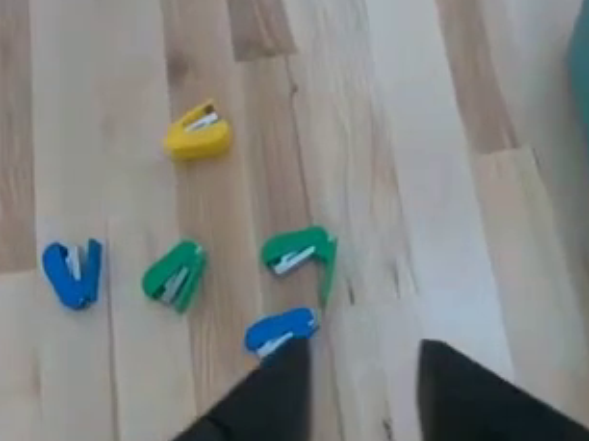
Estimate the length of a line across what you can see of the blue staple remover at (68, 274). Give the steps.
True size ≈ 2.9 cm
Endpoints: (47, 274), (101, 274)
Apparent size = 101 − 47 = 54 px
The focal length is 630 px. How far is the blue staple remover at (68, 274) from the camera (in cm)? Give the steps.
Distance from the camera = focal length × true size ÷ apparent size = 630 × 2.9 ÷ 54 = 33.8 cm
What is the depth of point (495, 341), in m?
0.344
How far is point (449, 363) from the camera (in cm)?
9.1
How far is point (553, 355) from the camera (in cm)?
34.0
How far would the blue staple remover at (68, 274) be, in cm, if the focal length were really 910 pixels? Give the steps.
Distance from the camera = focal length × true size ÷ apparent size = 910 × 2.9 ÷ 54 = 48.9 cm
